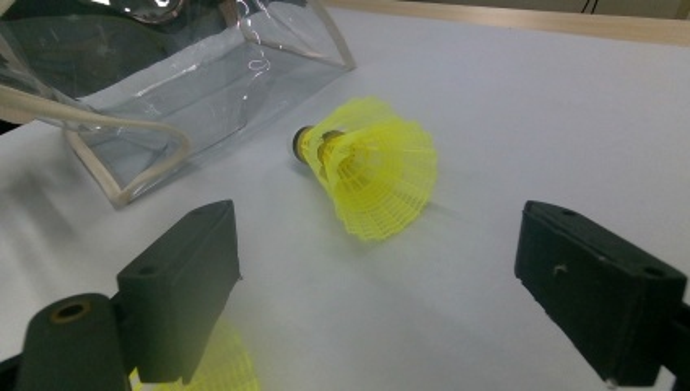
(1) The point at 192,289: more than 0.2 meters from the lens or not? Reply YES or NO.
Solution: NO.
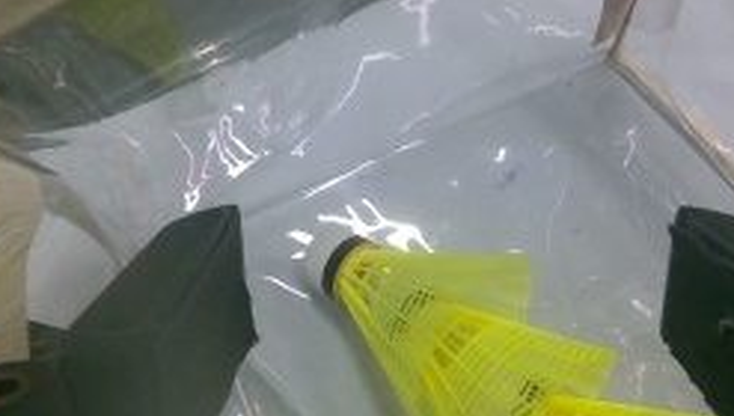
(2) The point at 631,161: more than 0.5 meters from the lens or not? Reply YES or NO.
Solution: NO.
